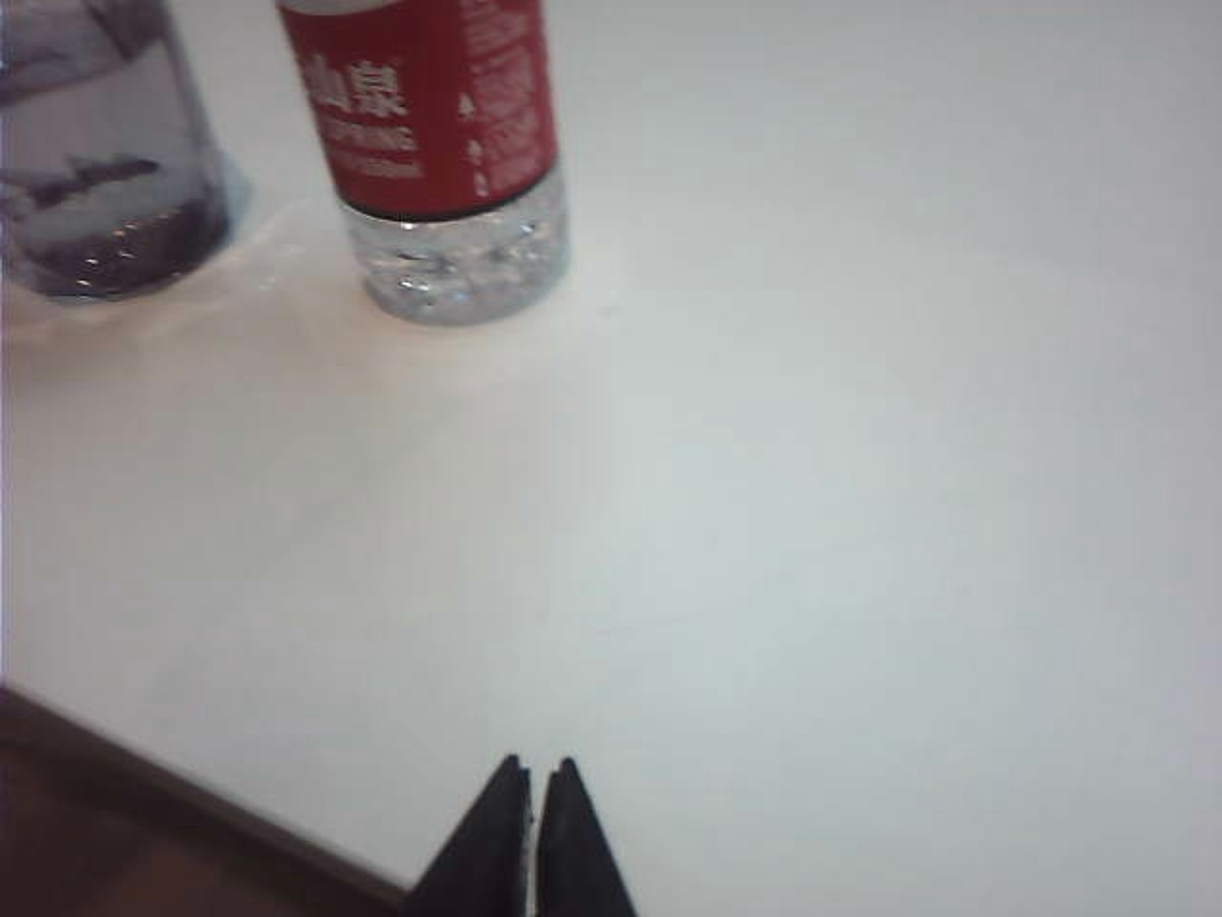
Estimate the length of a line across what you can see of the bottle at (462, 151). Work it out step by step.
Real size ≈ 5.8 cm
Endpoints: (329, 167), (555, 140)
Apparent size = √((555 − 329)² + (167 − 140)²) = 228 px
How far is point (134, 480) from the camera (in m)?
0.215
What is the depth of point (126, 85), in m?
0.229
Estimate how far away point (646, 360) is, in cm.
23.5
